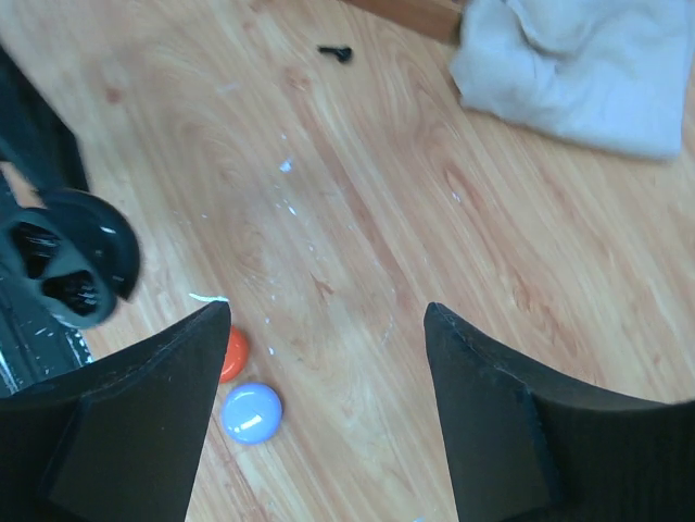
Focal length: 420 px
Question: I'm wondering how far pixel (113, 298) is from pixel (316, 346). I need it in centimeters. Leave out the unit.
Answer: 23.7

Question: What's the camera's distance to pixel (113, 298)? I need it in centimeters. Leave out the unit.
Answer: 15.1

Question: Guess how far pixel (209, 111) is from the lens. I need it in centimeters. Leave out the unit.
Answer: 39.1

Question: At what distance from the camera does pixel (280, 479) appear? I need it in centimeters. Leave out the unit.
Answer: 35.7

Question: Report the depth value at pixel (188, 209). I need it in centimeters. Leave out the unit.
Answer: 38.0

